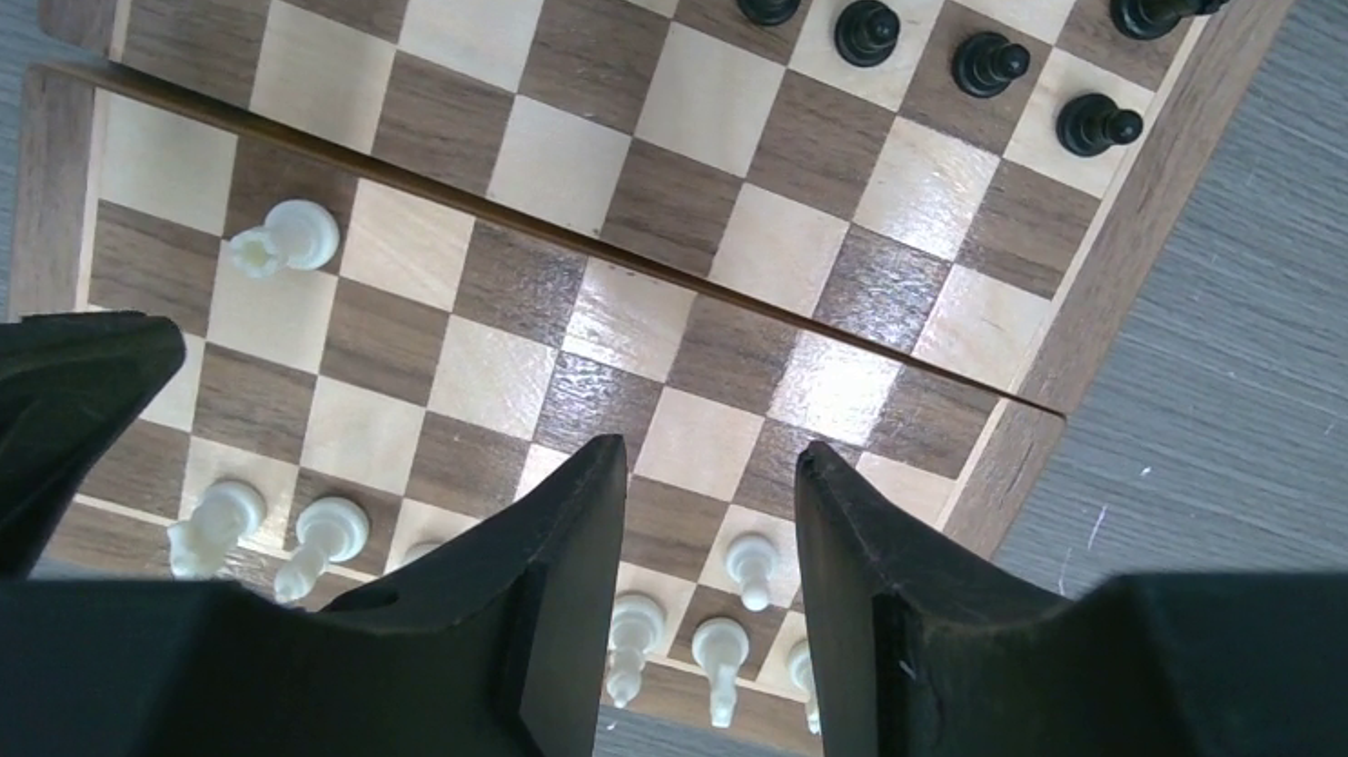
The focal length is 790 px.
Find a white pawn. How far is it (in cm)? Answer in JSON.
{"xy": [331, 523], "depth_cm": 22.3}
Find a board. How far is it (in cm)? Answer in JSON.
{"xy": [882, 200], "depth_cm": 20.7}
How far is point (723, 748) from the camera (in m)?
0.297
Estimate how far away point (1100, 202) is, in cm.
21.0
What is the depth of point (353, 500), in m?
0.230
